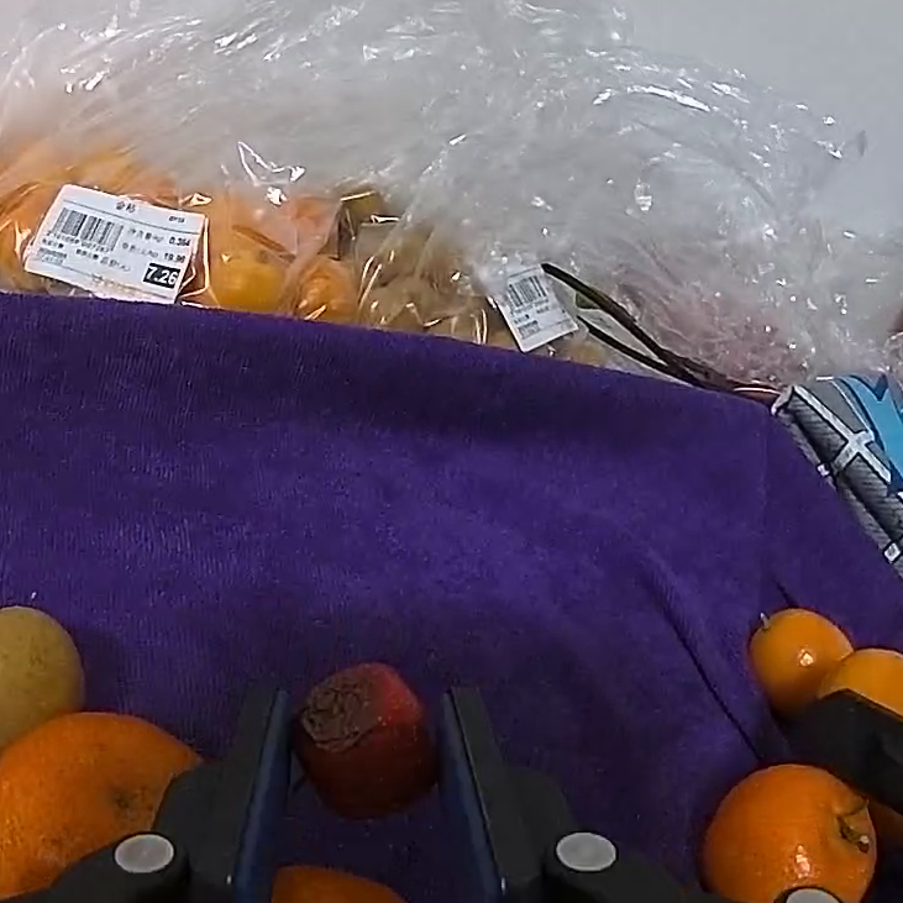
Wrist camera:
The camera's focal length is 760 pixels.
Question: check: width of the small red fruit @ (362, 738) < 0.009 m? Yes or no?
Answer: no

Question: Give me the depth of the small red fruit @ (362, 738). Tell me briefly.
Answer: Close to 0.109 m.

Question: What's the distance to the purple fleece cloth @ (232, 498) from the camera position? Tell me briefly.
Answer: 0.195 m or so.

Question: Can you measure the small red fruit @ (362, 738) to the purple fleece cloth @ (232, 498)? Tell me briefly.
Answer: About 0.099 m.

